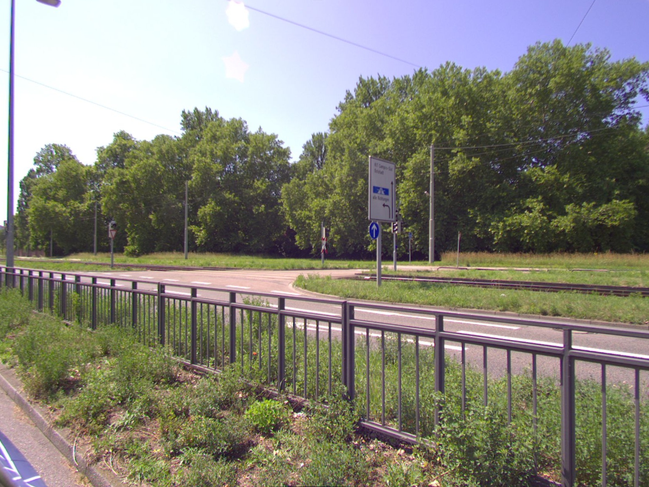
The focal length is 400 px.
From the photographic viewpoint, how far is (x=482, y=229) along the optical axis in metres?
40.0

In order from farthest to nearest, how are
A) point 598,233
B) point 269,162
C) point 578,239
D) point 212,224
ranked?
point 269,162 → point 212,224 → point 598,233 → point 578,239

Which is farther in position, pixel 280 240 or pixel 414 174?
pixel 280 240

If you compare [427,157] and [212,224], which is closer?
[427,157]

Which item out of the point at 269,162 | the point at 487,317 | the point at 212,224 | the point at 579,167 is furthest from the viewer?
the point at 269,162

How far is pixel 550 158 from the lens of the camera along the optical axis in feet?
136

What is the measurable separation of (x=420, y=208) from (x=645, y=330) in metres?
34.2

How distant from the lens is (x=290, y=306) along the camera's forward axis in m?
11.5

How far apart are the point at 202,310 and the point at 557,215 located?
39.4m

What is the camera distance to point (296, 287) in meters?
16.3

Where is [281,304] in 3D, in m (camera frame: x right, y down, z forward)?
(-1.29, 1.77, 12.02)

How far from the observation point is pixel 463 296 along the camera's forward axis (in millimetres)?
11425

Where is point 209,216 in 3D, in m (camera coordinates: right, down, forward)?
(-17.41, -3.96, 61.11)

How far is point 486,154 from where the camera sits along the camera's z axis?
43.8 m

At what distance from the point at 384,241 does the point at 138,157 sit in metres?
49.4

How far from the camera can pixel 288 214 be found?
53.4 m

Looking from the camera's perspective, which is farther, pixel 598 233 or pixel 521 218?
pixel 598 233

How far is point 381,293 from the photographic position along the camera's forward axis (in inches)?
511

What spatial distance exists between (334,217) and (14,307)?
42.7 meters

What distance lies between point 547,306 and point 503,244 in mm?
31800

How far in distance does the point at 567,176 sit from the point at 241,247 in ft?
148

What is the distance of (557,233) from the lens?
3814 cm

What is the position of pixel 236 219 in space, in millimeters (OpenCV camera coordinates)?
(-15485, -4075, 71067)
